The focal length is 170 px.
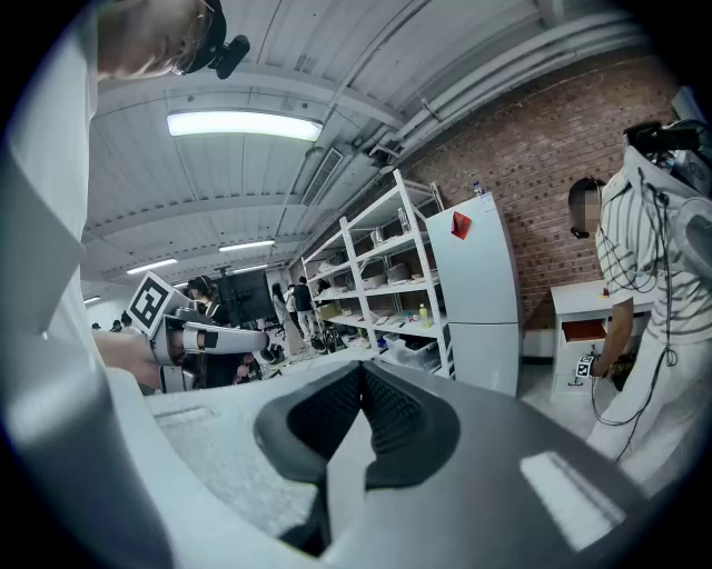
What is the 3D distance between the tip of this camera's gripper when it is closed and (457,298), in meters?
1.301

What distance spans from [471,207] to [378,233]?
38.77 inches

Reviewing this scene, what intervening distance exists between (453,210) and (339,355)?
6.481ft

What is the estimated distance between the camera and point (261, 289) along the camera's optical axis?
228.5cm

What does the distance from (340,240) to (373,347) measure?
5.416 feet

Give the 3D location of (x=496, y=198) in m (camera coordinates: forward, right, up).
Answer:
(1.205, 1.320, 0.778)

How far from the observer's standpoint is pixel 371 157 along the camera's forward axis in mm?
1809

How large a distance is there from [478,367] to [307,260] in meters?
3.328

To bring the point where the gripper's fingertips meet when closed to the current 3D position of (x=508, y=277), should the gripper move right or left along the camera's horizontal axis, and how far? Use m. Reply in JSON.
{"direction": "right", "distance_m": 0.960}

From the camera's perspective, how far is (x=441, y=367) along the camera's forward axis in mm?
1424

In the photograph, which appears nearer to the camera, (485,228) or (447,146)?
(485,228)

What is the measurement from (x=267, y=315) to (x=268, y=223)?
2.541m

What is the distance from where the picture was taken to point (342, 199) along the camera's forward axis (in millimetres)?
2753

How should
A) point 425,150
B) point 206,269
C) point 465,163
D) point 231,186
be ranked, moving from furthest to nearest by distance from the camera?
point 206,269 → point 231,186 → point 425,150 → point 465,163

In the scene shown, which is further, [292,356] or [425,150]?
[292,356]

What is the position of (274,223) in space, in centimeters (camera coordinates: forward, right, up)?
(378.7, -205.0, 141.5)

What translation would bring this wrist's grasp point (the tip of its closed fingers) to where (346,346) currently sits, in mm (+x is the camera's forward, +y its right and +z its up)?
(2627, -166, -1069)

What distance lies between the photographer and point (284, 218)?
3.648 m

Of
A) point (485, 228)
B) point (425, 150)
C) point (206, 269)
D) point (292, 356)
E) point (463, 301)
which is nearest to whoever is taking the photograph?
point (485, 228)

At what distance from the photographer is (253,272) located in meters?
2.291

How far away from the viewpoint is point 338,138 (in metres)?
1.749

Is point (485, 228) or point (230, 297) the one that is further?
point (230, 297)

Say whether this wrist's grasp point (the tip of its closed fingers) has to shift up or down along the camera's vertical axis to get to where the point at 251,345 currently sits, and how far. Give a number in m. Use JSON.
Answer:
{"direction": "down", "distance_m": 0.022}

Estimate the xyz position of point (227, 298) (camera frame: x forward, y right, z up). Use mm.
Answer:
(2003, -1820, -250)

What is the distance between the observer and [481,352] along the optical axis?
1040 mm

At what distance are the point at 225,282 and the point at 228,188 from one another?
56.54 inches

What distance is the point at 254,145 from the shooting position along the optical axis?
1.451 m
